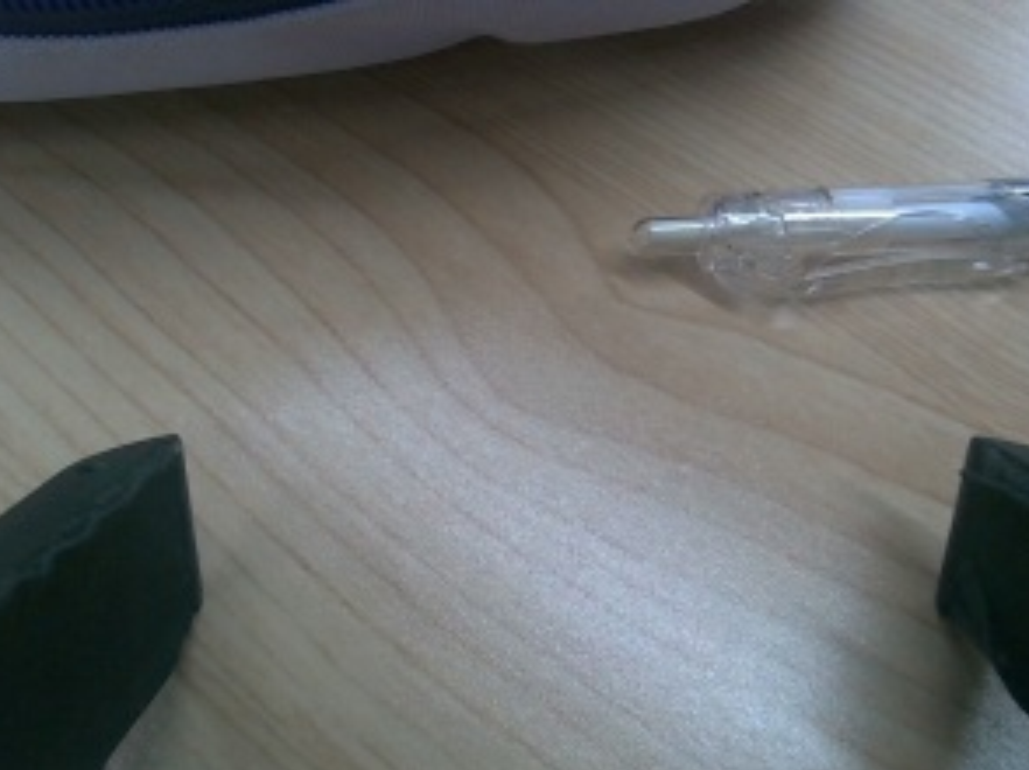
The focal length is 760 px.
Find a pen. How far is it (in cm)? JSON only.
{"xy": [796, 243], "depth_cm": 11.2}
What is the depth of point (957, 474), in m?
0.103
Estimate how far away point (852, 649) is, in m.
0.093
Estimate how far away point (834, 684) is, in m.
0.091
